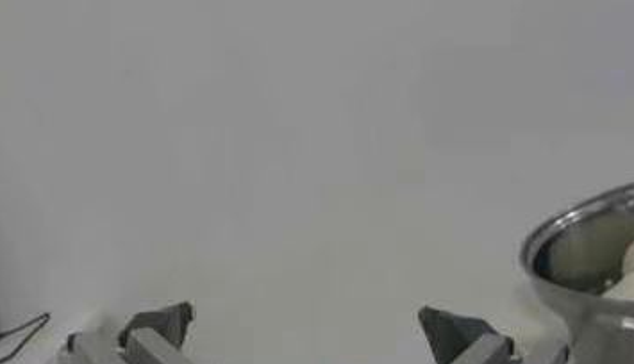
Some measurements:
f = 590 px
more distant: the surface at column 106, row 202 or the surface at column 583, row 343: surface at column 106, row 202
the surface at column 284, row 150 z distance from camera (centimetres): 76.4
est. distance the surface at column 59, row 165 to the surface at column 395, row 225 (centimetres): 46.0
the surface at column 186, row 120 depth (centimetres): 76.8
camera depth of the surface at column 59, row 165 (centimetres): 78.5
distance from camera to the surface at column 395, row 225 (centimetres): 76.3
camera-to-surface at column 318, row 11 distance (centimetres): 74.3
